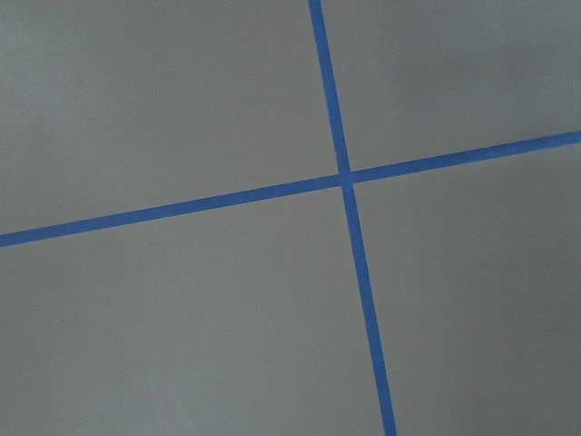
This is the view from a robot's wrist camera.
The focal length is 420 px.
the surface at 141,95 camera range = 35.2 cm
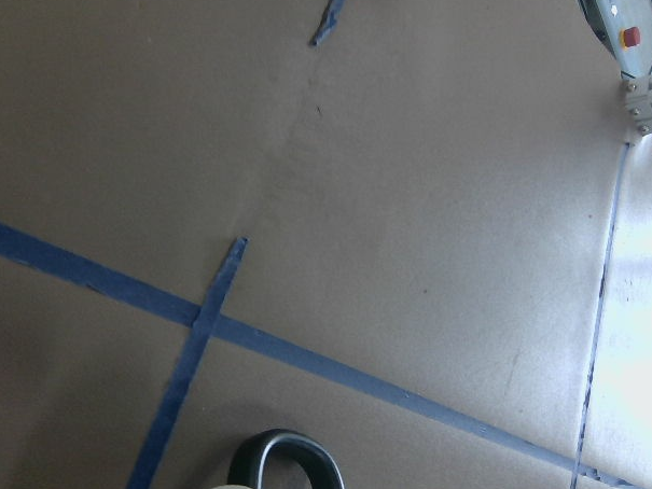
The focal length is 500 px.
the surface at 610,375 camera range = 49.7 cm
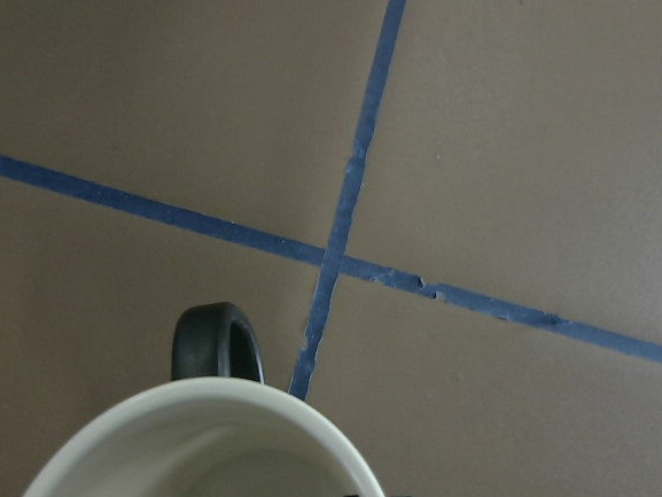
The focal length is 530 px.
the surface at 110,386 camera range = 25.1 cm
